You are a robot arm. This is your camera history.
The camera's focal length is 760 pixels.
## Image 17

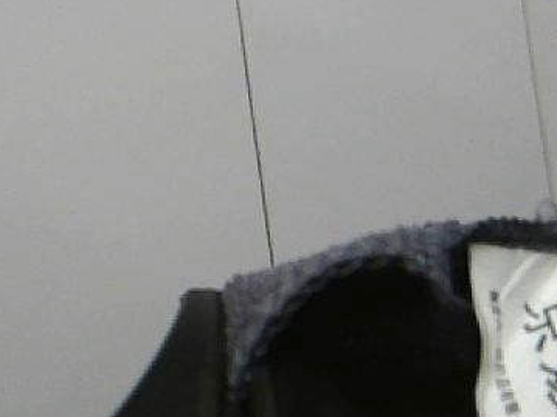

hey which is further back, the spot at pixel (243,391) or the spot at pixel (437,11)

spot at pixel (437,11)

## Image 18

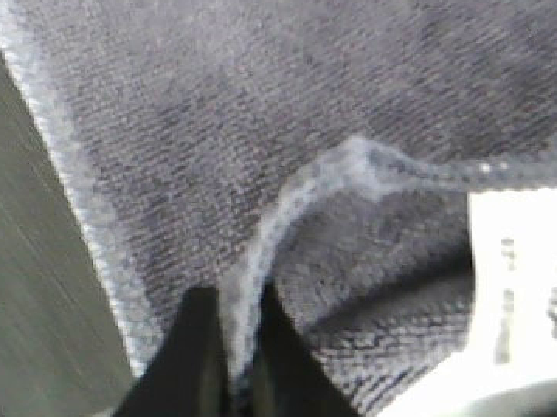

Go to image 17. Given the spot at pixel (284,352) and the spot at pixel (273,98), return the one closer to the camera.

spot at pixel (284,352)

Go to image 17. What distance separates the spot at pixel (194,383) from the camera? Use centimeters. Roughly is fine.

9

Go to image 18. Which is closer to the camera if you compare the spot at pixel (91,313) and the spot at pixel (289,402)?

spot at pixel (289,402)

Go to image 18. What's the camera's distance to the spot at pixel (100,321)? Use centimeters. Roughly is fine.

30

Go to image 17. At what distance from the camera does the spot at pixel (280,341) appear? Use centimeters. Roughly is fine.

10

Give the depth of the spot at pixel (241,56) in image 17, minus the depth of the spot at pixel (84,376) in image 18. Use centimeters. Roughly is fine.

27

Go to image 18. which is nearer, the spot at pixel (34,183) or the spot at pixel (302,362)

spot at pixel (302,362)

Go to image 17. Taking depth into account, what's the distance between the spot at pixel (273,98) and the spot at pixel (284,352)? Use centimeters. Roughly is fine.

51

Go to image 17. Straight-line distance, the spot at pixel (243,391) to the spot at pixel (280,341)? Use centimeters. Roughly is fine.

1

